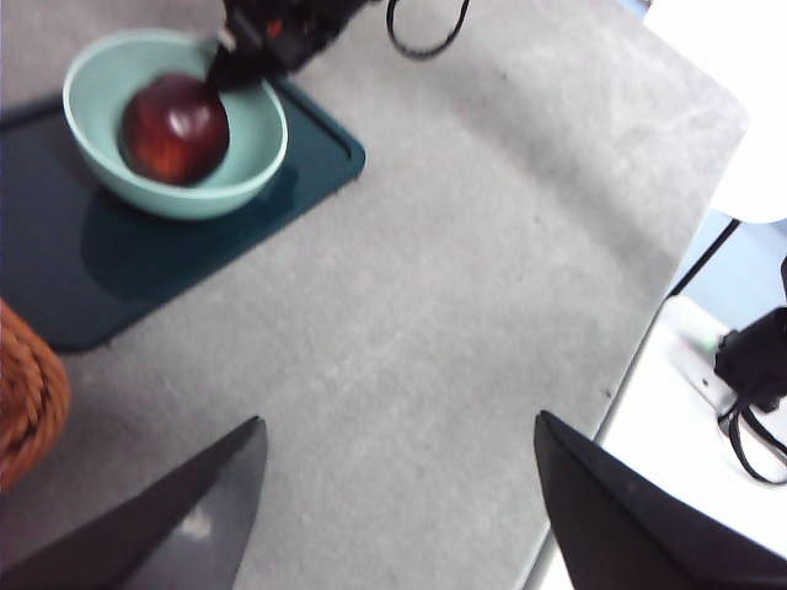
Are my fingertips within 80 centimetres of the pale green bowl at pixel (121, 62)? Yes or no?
yes
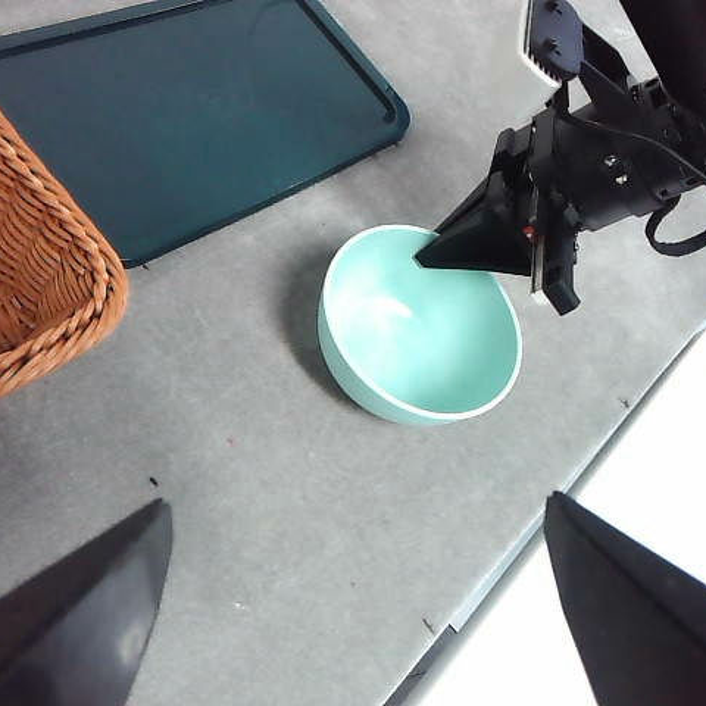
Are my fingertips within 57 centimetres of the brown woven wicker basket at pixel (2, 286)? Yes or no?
yes
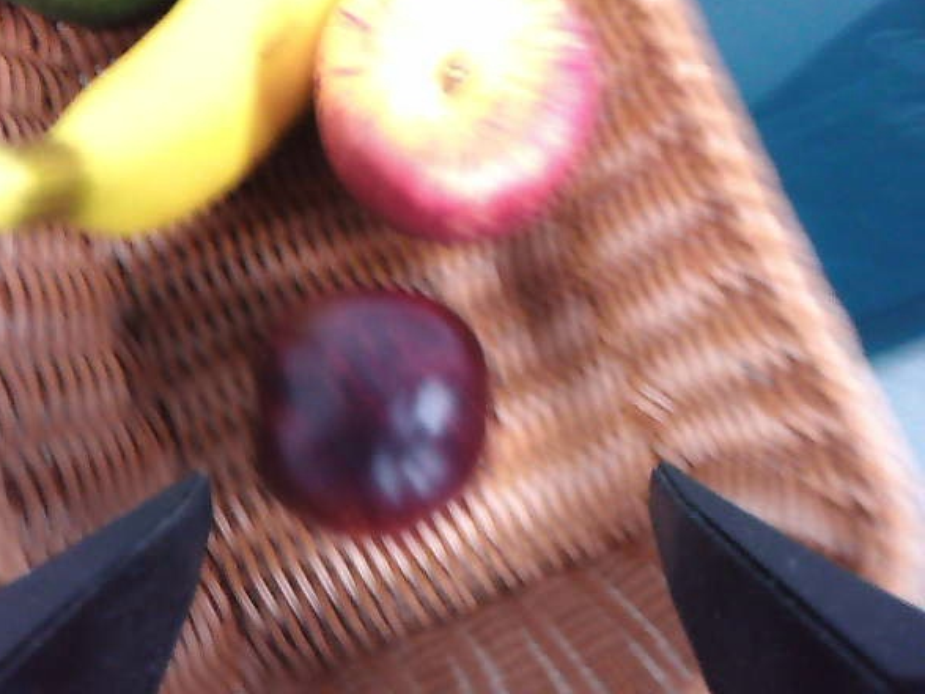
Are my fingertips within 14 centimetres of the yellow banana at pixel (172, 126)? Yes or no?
yes
